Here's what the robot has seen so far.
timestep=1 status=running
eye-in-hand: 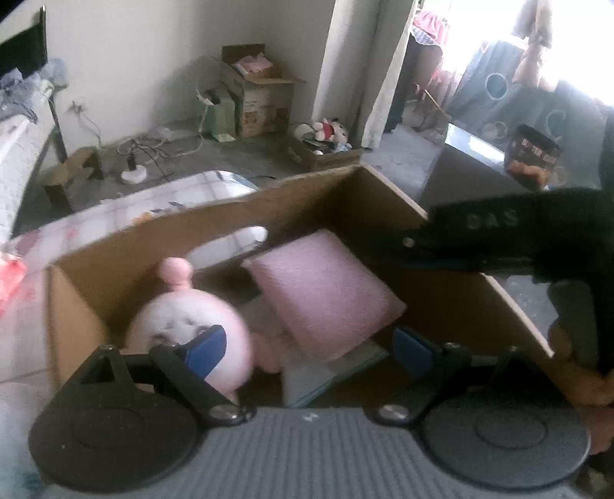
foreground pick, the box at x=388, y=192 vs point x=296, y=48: the box at x=388, y=192
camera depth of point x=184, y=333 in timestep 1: 16.6 cm
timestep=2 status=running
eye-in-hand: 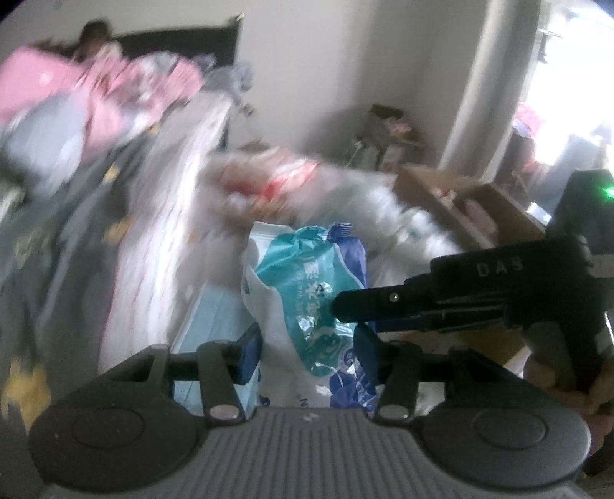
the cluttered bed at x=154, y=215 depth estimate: 32.7 cm
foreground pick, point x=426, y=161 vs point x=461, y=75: point x=461, y=75
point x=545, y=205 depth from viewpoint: 192.4 cm
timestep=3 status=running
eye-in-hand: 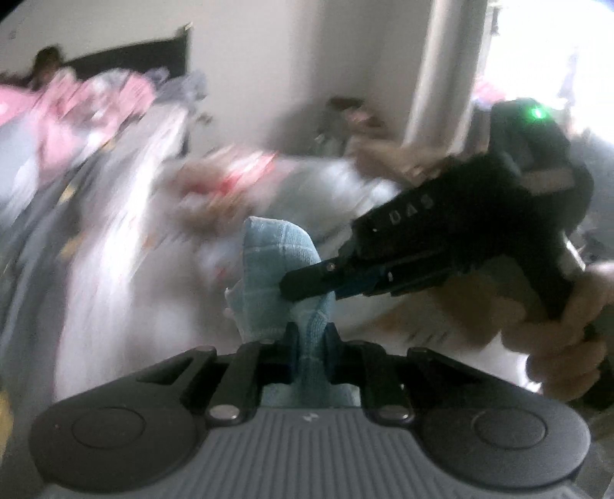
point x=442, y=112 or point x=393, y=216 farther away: point x=442, y=112
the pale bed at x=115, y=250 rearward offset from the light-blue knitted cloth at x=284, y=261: 8.2 cm
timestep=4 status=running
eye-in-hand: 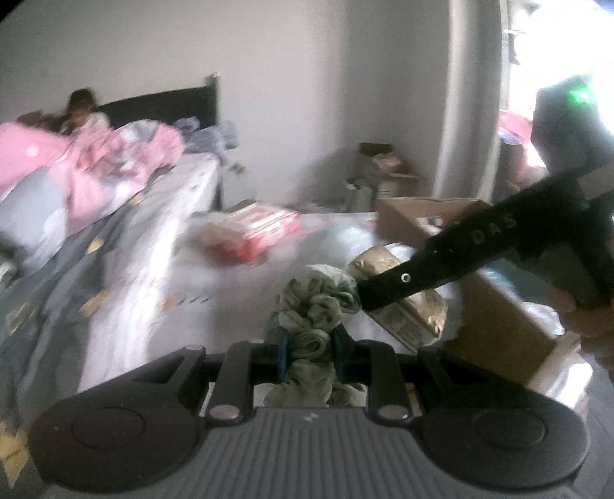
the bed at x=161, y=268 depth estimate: 38.5 cm
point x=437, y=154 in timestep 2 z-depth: 166.5 cm
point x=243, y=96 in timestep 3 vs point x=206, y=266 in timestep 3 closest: point x=206, y=266 in timestep 3
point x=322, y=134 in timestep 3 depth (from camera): 184.7 cm
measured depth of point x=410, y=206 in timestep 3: 11.4 cm
